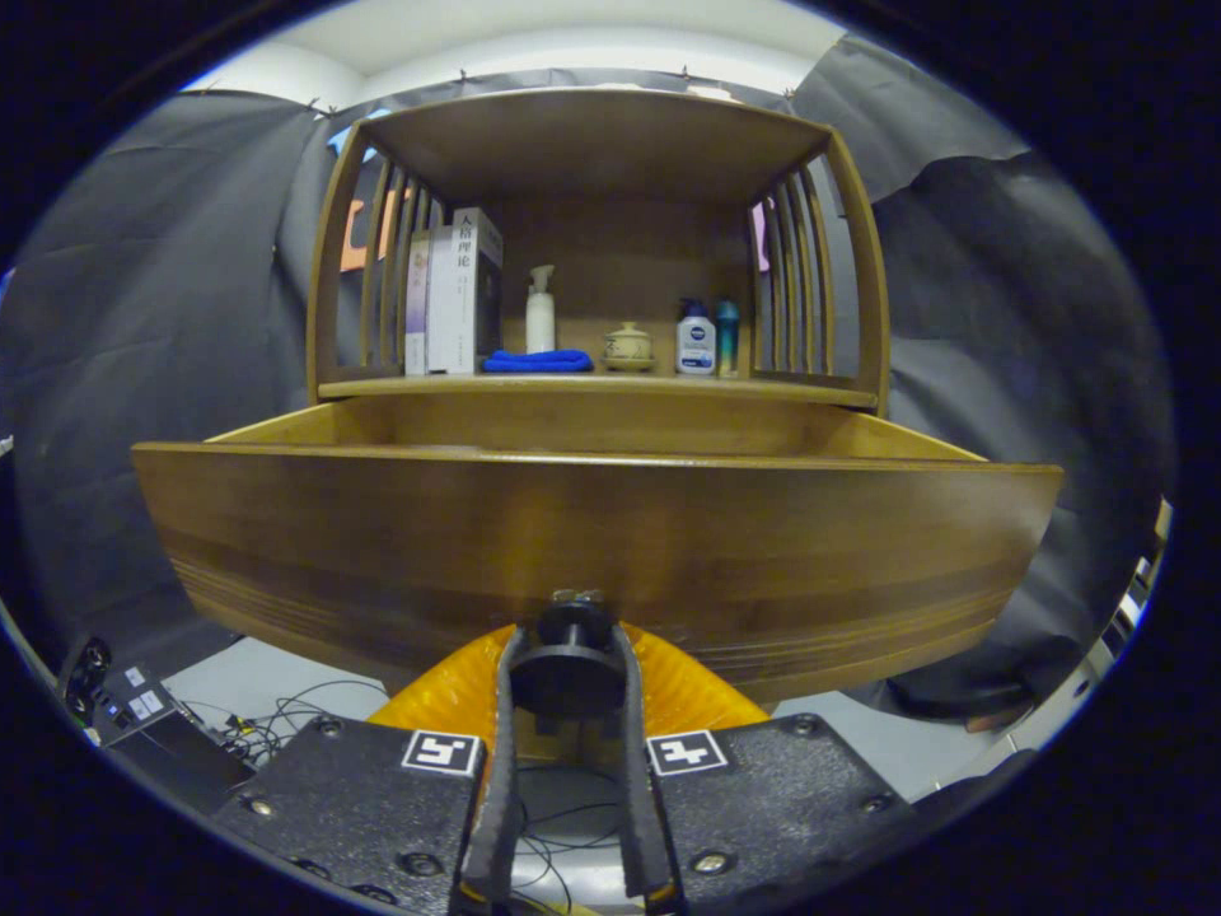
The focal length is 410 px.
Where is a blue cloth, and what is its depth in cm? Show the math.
Pixel: (560, 360)
Opposite edges: (485, 361), (592, 361)
Size in the image = 592 - 485 = 107 px
Physical size: about 14.1 cm
Depth = focal length * physical size / size in the image = 410 * 14.1 / 107 = 54.0 cm
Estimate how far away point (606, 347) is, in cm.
59.9
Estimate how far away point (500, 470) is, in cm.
13.6
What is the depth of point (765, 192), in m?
0.454
